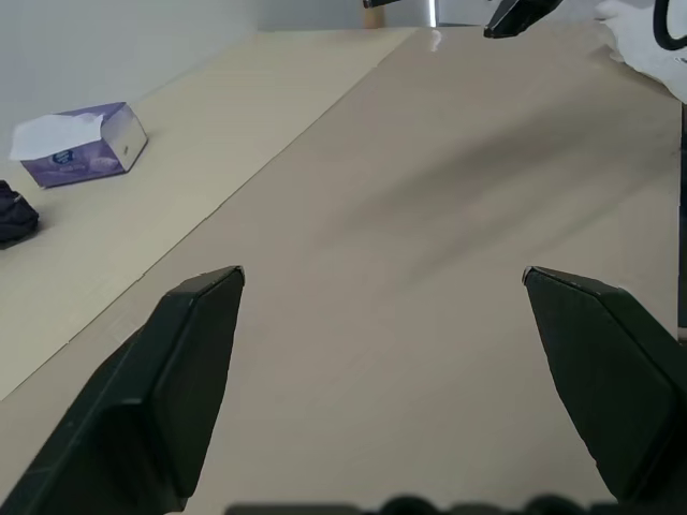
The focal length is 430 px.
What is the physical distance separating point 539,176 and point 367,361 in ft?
0.75

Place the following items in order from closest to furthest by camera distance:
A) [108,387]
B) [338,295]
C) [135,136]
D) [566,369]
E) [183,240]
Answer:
1. [108,387]
2. [566,369]
3. [338,295]
4. [183,240]
5. [135,136]

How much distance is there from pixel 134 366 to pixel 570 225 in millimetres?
311

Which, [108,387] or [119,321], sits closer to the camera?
[108,387]

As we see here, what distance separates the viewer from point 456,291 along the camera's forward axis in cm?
27.4

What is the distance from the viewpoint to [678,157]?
13.58 inches

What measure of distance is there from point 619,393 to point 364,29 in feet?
2.83

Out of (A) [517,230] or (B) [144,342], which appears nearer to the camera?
(B) [144,342]

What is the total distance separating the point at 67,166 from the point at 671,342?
58.2 cm

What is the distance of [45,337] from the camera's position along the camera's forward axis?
32.7cm

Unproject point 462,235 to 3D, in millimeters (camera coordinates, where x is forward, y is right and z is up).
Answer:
(315, 90, 19)

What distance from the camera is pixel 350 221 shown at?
348 millimetres

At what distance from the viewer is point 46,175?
0.50 meters

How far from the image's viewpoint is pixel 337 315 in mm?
273

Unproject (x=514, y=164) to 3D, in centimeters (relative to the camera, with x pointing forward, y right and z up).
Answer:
(37.7, 15.6, 8.6)

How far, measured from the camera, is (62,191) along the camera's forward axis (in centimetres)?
51.1

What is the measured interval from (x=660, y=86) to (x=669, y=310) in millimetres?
330

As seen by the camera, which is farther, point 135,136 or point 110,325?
point 135,136

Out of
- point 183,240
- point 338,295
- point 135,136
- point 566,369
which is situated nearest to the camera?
point 566,369

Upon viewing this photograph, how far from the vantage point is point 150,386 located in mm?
59

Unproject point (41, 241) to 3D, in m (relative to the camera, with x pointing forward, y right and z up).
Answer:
(0.435, -0.306, 0.020)

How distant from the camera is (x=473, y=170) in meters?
0.38

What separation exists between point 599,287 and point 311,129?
0.47 metres
